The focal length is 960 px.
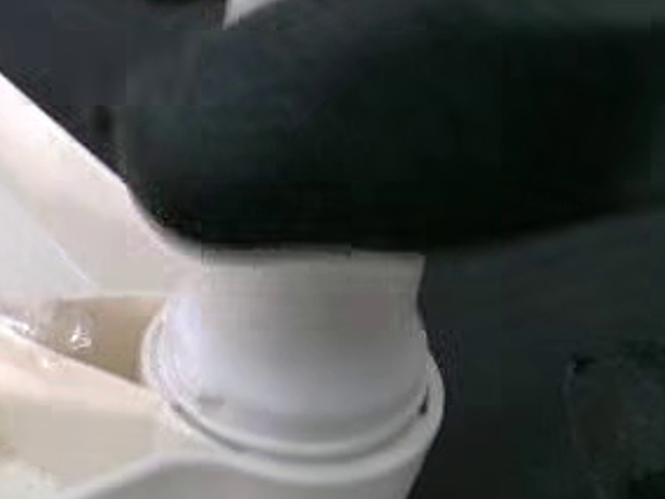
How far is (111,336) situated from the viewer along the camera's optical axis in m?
0.171

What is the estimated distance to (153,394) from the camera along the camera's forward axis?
15.5 cm

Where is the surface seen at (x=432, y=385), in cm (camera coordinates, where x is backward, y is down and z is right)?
(-16.7, 2.4, 1.7)

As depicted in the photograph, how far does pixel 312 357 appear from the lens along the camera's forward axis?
0.144m

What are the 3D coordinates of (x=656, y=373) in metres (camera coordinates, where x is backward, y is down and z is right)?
(-0.089, 0.011, 0.029)

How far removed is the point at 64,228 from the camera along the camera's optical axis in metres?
0.231

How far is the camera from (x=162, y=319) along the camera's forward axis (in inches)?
6.31

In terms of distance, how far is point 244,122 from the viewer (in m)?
0.064

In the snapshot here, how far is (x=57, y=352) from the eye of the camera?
0.540 ft

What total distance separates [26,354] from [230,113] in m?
0.108

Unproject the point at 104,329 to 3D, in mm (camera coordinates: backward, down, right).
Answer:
(-171, 15, -42)

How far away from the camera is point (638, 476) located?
0.278ft

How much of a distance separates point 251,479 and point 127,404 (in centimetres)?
2.5

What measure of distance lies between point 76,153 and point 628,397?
0.164 m

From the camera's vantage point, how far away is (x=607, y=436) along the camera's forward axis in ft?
0.300
